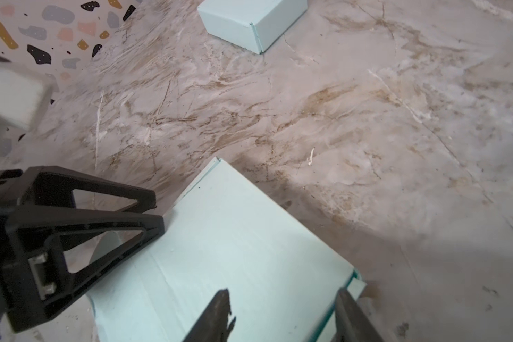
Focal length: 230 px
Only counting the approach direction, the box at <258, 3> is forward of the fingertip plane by 13 inches.
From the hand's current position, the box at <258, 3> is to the left.
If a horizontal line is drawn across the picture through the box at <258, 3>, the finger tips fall below it.
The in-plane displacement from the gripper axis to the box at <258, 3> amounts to 1 inch to the left and 5 inches up.
